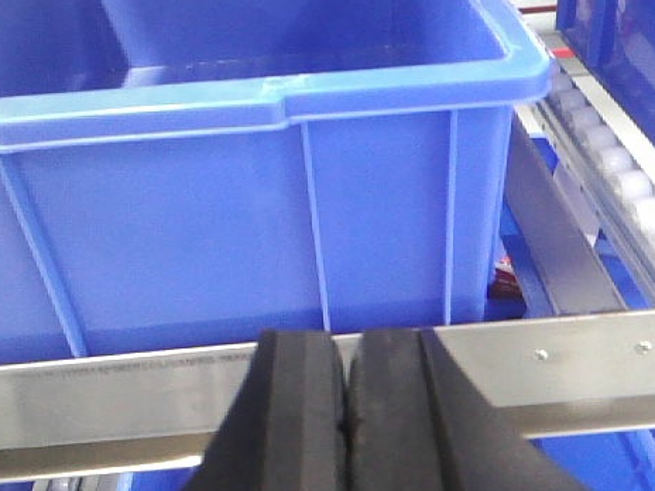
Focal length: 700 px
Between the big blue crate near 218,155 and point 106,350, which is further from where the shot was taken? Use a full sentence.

Of the pair point 106,350 and the big blue crate near 218,155, the one farther out is point 106,350.

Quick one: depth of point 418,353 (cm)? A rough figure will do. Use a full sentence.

The distance from the camera to point 418,353 is 11 centimeters.

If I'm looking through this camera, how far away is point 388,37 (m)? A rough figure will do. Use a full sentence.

Seen from the camera, point 388,37 lies at a depth of 0.73 meters.

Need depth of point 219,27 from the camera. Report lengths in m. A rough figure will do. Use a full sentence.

The range from the camera to point 219,27 is 0.72 meters.

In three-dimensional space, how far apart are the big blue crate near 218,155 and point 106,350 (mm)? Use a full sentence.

Point 106,350 lies at a distance from the big blue crate near 218,155 of about 145 millimeters.

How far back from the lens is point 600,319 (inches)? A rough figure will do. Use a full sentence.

From the lens, point 600,319 is about 15 inches away.

